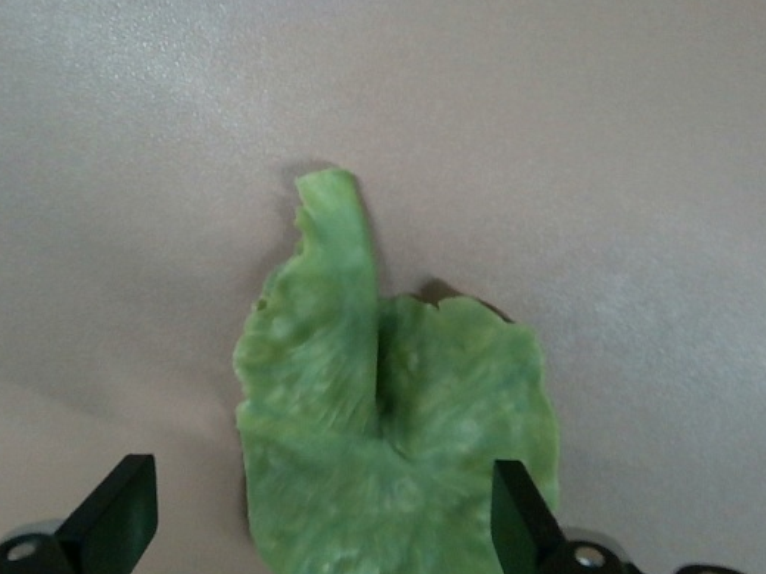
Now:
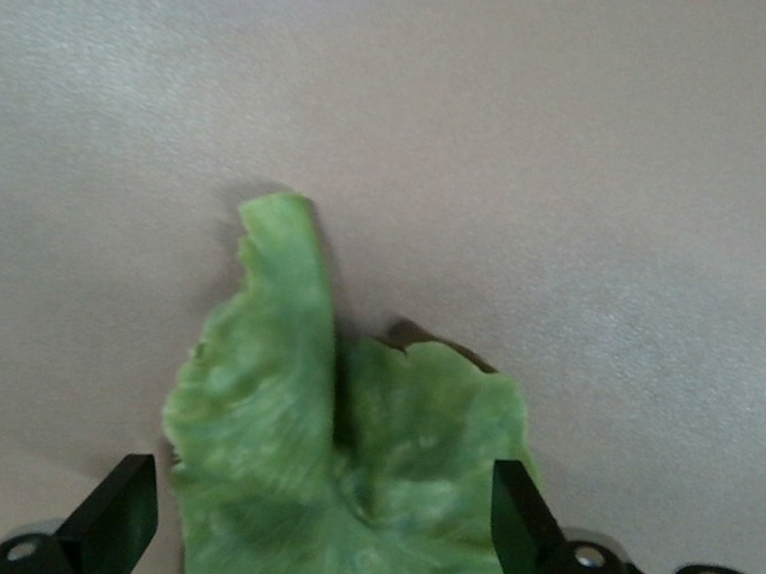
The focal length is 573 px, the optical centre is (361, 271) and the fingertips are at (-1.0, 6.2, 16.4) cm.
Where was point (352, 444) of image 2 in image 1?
[392, 385]
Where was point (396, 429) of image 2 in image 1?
[430, 373]
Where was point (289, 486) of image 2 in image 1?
[338, 420]
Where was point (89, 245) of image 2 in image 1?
[165, 216]
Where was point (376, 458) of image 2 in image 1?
[412, 398]
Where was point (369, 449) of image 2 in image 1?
[406, 390]
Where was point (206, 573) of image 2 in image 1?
[266, 498]
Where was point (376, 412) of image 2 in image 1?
[412, 359]
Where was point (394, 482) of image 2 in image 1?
[427, 419]
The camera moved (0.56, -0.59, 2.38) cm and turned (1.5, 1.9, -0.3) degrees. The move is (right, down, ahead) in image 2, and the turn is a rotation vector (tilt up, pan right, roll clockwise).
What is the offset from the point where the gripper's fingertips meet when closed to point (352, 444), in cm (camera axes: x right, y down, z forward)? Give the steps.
In image 1: (392, 385)
Lens distortion: small
Without the rotation = (392, 385) rotated by (-1.5, -1.9, 0.3) degrees = (372, 401)
Shift in y = 401 - 444 = -43 px
Pixels from centre = 401 - 271 = 130 px
Depth = (focal length * move down - pixels from centre * move ahead) / shift = (573 * (-0.59) - 130 * 2.38) / (-43) = (-338.07 - 309.4) / (-43) = -647.47 / (-43) = 15.1 cm
Right of the camera = (x - centre x) * depth / focal length = (352 - 361) * 15.1 / 573 = -0.2 cm
Down from the camera = (y - centre y) * depth / focal length = (444 - 271) * 15.1 / 573 = 4.6 cm
From the fingertips = (right, down, depth) - fingertips = (-0.2, 4.6, 15.1) - (-1.0, 6.2, 16.4) = (0.8, -1.6, -1.3) cm
If I closed now, would that point be between the fingertips? maybe
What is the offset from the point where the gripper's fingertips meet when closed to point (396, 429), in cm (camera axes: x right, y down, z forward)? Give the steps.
In image 1: (430, 373)
Lens distortion: small
Without the rotation = (430, 373) rotated by (-1.5, -1.9, 0.3) degrees = (411, 388)
Shift in y = 388 - 429 = -41 px
Pixels from centre = 388 - 271 = 117 px
Depth = (focal length * move down - pixels from centre * move ahead) / shift = (573 * (-0.59) - 117 * 2.38) / (-41) = (-338.07 - 278.46) / (-41) = -616.53 / (-41) = 15.0 cm
Right of the camera = (x - centre x) * depth / focal length = (396 - 361) * 15.0 / 573 = 0.9 cm
Down from the camera = (y - centre y) * depth / focal length = (429 - 271) * 15.0 / 573 = 4.1 cm
From the fingertips = (right, down, depth) - fingertips = (0.9, 4.1, 15.0) - (-1.0, 6.2, 16.4) = (1.9, -2.1, -1.4) cm
If I closed now, would that point be between the fingertips? no
